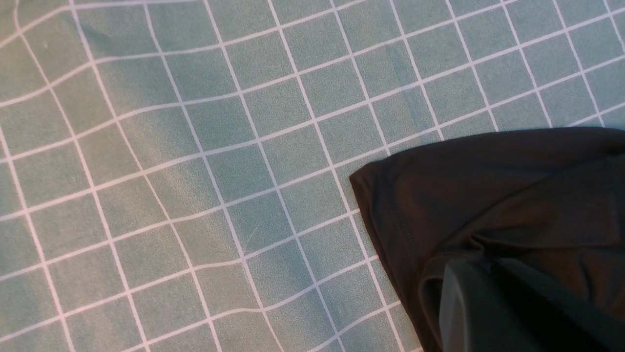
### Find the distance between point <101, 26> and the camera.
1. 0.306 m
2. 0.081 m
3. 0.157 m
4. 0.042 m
1

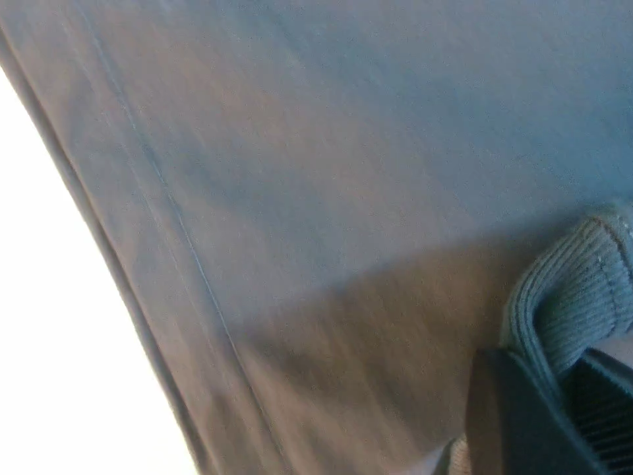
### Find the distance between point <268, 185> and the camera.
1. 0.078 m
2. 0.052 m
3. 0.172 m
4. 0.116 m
3

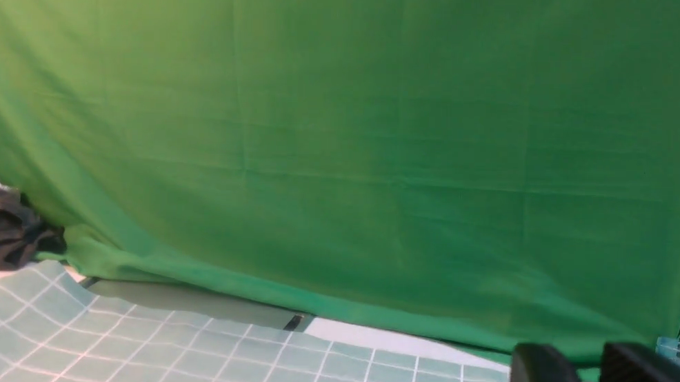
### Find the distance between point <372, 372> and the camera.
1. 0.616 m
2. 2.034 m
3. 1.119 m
1

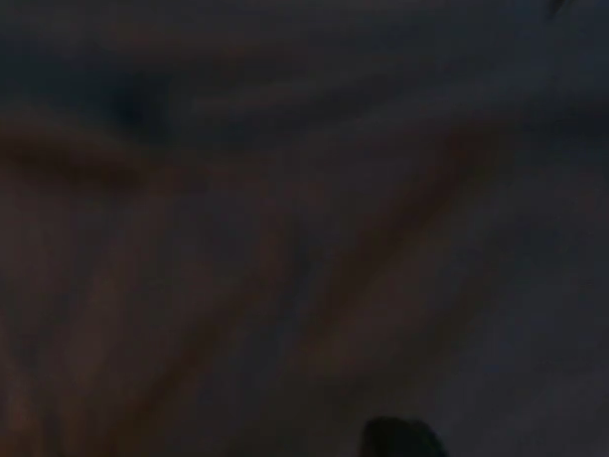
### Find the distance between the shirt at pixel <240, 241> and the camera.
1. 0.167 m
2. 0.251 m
2

